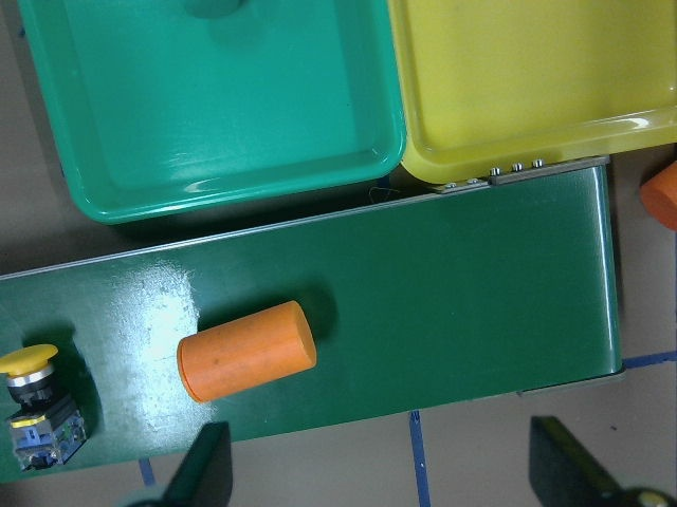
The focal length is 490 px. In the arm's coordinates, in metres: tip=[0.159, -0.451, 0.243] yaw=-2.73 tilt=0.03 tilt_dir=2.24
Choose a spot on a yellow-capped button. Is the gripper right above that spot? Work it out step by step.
Yellow-capped button: pixel (24, 361)
Where the gripper would land: (356, 300)
Gap right in the image ≈ -0.216 m
Gap up in the image ≈ -0.031 m
Image right, in the arm's axes = (cos(yaw), sin(yaw)) = (cos(-2.73), sin(-2.73)) = (-0.916, -0.400)
Image up, in the arm's axes = (-sin(yaw), cos(yaw)) = (0.400, -0.916)
Move = gap right × image right + gap up × image up = -0.216 × (-0.916, -0.400) + (-0.031) × (0.400, -0.916) = (0.185, 0.115) m
New position = tip + move = (0.159, -0.451) + (0.185, 0.115) = (0.344, -0.336) m
Length of the move = √(0.185² + 0.115²) = 0.218 m
Lined up (within 0.02 m)? 0.218 ≥ 0.02, so no
